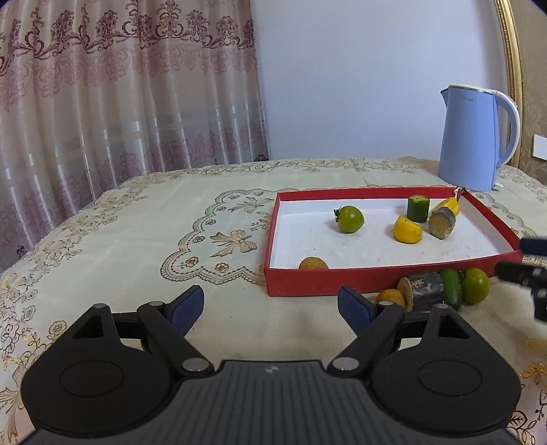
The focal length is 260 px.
From the surface at (432, 227) to the surface at (334, 279) it is 7.2 in.
From the viewpoint of this photo, the surface at (432, 227) is 11.6 in away.
The estimated depth of the surface at (386, 140) from the camera is 45.0 in.
The distance between the camera and the surface at (157, 41) comes out to 30.2 in.
The range from the camera to the surface at (348, 149) is 48.9 in.
The distance between the camera and the surface at (334, 279) comes out to 8.6 in.
